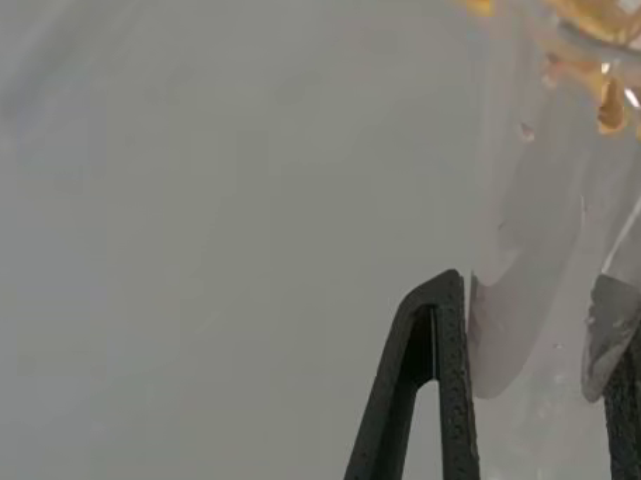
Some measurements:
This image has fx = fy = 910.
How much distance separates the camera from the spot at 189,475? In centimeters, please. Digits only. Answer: 44.7
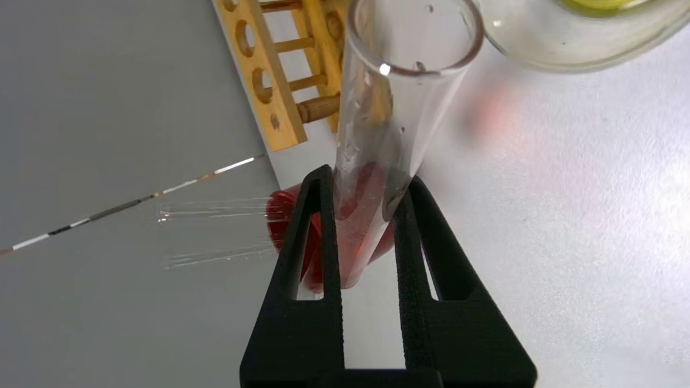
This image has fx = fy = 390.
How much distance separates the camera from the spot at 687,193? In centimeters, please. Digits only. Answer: 17.9
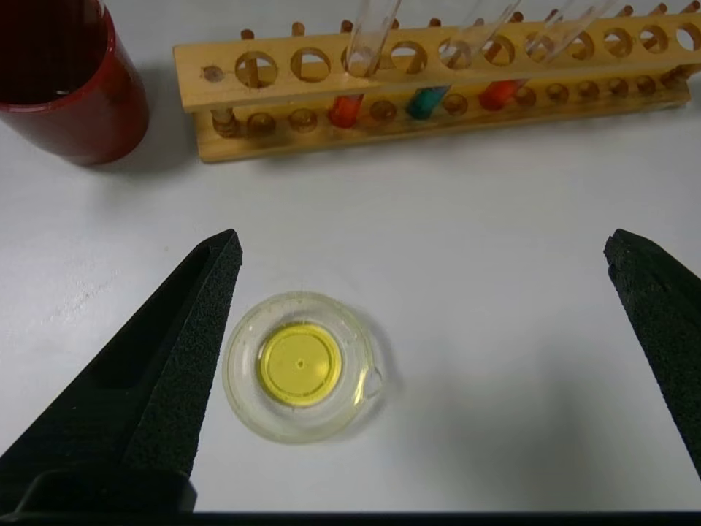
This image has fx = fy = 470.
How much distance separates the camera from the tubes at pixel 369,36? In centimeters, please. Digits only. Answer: 24.0
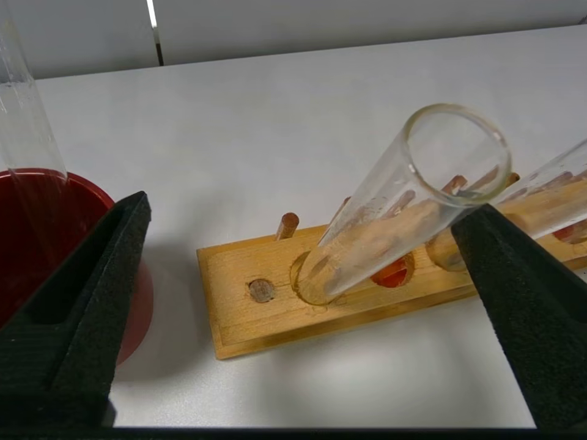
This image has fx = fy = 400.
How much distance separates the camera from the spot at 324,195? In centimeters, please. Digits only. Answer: 27.2
